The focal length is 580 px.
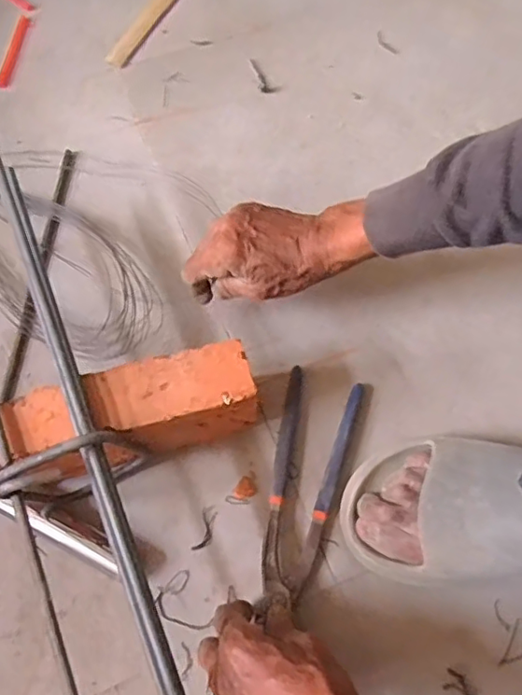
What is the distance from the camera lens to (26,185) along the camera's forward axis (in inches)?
23.30

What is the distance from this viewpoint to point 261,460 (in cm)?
50.4

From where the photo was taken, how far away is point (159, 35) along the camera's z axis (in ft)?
2.24

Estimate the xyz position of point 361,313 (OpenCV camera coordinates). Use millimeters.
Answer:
(98, -32, 562)

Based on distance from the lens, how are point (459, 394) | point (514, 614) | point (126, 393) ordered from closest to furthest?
point (126, 393) < point (514, 614) < point (459, 394)

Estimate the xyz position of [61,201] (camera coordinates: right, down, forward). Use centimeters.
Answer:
(-20.4, -14.9, 58.7)

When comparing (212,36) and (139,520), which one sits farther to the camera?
(212,36)

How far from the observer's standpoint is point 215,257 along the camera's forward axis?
44.8 centimetres

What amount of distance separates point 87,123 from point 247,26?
23.1cm

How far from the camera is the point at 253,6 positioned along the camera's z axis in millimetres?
713

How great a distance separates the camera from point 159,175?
0.61 m

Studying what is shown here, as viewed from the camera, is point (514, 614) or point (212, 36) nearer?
point (514, 614)

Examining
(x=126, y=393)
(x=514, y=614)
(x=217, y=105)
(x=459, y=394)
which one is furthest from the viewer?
(x=217, y=105)

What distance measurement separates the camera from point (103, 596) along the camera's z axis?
453 millimetres

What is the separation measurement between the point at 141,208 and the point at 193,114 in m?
0.14

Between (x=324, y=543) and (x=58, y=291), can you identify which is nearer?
(x=324, y=543)

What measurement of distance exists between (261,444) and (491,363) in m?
0.23

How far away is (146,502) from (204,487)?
0.168 feet

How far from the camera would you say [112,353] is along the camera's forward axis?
1.632 ft

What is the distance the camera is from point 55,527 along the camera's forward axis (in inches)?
17.85

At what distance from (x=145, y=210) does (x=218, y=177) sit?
3.40 inches

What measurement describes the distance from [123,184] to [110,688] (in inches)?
18.34

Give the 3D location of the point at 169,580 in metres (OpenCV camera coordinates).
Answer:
(-0.074, 0.188, 0.462)
